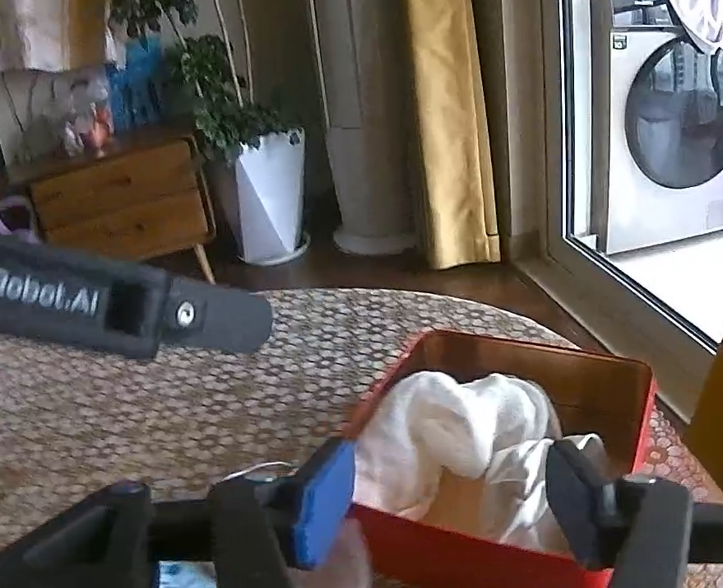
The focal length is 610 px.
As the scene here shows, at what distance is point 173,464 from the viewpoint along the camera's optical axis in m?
0.473

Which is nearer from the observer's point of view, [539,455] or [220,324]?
[220,324]

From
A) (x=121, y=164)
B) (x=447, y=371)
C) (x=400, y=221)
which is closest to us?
(x=447, y=371)

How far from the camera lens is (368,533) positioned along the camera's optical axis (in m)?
0.329

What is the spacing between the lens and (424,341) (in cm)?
46.9

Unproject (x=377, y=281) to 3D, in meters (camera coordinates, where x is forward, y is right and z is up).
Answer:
(1.727, 0.046, 0.036)

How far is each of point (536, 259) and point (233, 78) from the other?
3.420 ft

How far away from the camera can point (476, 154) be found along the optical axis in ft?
5.129

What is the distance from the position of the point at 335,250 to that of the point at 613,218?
86.0 cm

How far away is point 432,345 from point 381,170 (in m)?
1.341

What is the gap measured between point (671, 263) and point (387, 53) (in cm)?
104.4

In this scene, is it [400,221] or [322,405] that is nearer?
[322,405]

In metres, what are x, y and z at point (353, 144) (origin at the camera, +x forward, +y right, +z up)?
(1.738, -0.030, 0.432)

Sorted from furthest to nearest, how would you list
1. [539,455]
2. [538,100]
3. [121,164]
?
[121,164]
[538,100]
[539,455]

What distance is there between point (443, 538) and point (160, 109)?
1.851 metres

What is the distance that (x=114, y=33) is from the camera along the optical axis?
5.227 ft

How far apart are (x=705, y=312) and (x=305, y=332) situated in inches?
49.36

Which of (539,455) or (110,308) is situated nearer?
(110,308)

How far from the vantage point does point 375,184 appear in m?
1.778

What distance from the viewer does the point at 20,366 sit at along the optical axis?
64.8 cm

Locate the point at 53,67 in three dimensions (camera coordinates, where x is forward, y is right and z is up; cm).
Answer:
(162.9, -97.6, 68.8)

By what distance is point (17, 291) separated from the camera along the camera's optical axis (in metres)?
0.112

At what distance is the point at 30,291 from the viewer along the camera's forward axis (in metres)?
0.114
